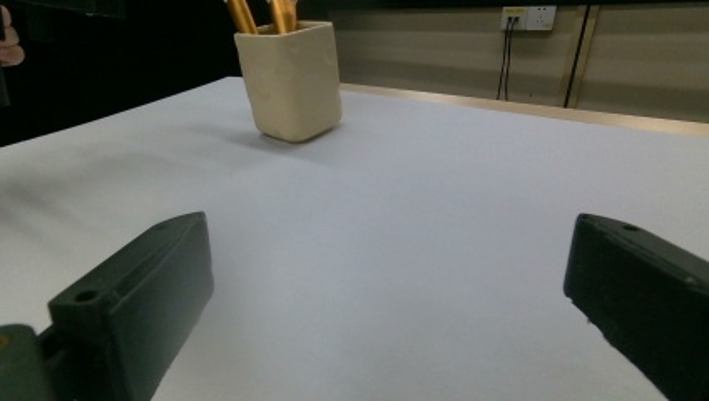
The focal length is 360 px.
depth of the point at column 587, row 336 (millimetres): 168
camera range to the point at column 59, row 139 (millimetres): 463
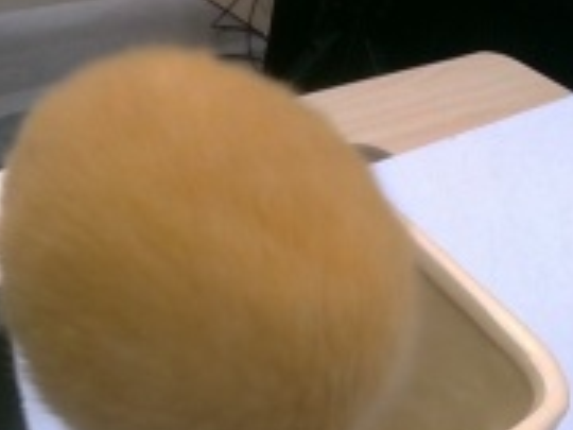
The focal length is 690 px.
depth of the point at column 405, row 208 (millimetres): 377
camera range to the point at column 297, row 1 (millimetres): 1369
